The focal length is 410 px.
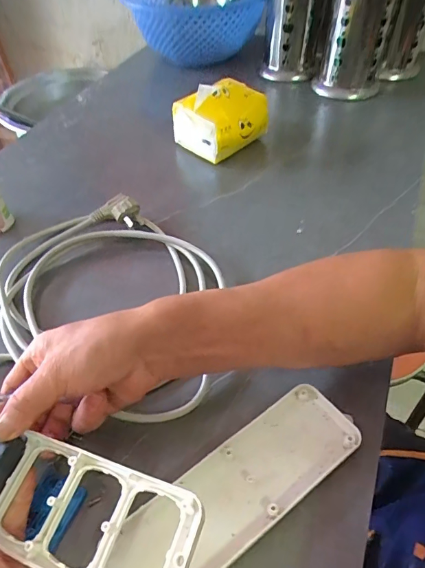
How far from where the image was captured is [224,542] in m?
0.279

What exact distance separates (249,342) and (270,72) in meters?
0.659

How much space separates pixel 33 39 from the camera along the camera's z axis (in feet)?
3.570

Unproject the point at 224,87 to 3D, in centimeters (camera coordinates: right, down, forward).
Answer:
(1.7, -26.6, 57.7)

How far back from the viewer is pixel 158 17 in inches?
30.55

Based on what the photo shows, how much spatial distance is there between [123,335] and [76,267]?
0.213 meters

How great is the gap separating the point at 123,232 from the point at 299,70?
52.7 cm

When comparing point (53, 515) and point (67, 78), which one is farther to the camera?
point (67, 78)

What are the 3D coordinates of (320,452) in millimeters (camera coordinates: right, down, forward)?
(85, 133, 320)

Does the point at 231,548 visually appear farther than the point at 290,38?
No

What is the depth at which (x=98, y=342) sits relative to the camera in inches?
10.74

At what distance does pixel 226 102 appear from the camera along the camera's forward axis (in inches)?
22.53

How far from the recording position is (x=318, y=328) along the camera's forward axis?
300 millimetres

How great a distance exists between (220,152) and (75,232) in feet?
0.759

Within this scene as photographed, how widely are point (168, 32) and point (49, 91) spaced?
40.3 cm

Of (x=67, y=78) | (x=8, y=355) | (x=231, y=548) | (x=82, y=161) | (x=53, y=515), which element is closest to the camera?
(x=53, y=515)

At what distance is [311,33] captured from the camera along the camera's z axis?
0.742 m

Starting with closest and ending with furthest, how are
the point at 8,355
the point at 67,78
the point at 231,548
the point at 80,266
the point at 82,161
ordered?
the point at 231,548 → the point at 8,355 → the point at 80,266 → the point at 82,161 → the point at 67,78

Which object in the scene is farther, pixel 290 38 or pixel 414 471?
pixel 290 38

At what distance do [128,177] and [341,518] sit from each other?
1.856 ft

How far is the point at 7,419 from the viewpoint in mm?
268

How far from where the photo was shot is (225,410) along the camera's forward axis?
34.2 cm

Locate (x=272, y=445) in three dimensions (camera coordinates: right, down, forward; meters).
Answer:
(0.048, 0.130, 0.323)
